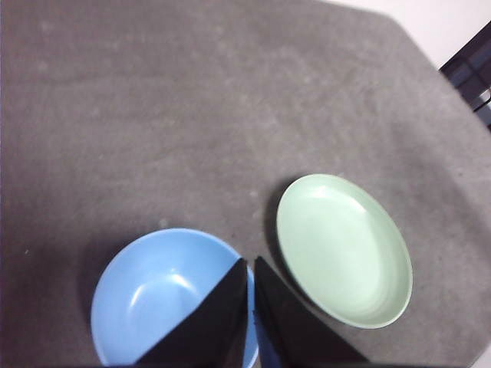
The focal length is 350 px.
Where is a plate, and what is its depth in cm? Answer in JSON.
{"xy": [343, 248], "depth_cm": 45.3}
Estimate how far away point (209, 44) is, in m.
0.56
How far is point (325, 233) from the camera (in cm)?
45.4
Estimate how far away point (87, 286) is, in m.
0.30
